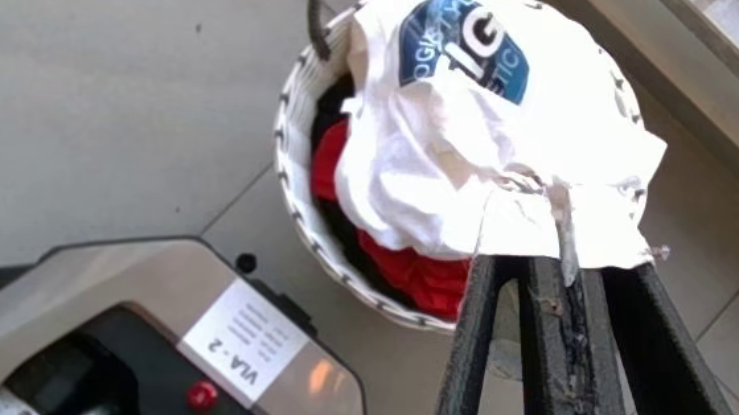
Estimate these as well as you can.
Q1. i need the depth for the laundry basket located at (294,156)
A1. 0.93 m

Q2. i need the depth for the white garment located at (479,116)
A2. 0.79 m

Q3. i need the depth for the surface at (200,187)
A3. 1.28 m

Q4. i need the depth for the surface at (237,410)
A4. 0.96 m

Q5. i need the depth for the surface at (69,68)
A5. 1.31 m

